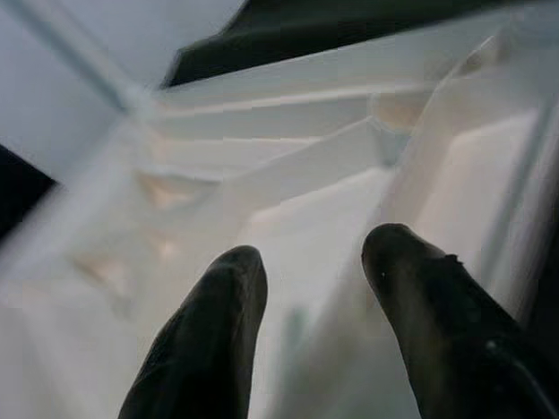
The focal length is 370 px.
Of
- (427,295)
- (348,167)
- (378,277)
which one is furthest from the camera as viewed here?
(348,167)

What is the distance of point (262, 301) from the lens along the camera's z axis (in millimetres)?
98

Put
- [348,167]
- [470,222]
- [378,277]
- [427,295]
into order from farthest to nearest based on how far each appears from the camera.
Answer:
[348,167]
[470,222]
[378,277]
[427,295]

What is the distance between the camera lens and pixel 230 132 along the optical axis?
12.21 inches

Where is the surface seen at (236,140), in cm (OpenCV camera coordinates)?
(-3.5, -5.7, 30.0)

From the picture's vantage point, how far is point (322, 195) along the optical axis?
21.2 cm

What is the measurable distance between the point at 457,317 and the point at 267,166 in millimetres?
204

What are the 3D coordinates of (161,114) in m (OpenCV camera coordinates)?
(-0.131, -0.106, 0.405)

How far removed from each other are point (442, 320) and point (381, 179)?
0.13 metres

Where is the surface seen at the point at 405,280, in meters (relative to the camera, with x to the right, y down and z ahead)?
(0.027, 0.015, 0.078)

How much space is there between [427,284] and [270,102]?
0.23 m

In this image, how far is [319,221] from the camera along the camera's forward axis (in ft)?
0.67

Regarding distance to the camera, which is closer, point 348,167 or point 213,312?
point 213,312

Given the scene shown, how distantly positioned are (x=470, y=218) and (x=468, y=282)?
8.9cm

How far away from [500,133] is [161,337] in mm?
164

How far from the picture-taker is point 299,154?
9.48 inches

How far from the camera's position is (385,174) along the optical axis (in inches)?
7.35

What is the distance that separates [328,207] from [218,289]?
0.448 ft

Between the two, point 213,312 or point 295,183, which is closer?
point 213,312

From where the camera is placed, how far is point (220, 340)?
6.4 cm

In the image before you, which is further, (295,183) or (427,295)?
(295,183)

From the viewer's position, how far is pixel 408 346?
0.07 meters

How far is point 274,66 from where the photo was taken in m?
0.29
